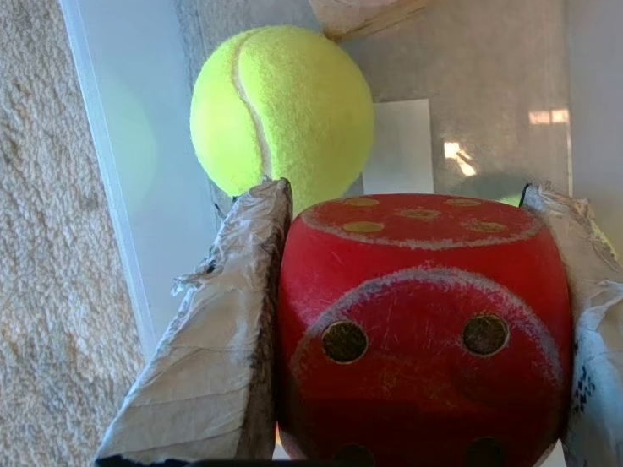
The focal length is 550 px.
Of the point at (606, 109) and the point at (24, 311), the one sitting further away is the point at (24, 311).
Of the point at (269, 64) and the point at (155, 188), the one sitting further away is the point at (155, 188).
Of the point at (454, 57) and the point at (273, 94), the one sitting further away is the point at (454, 57).
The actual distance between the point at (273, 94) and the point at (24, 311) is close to 0.179 metres.
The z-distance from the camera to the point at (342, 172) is 0.204 metres.
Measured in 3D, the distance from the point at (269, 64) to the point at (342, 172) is 0.047 metres.
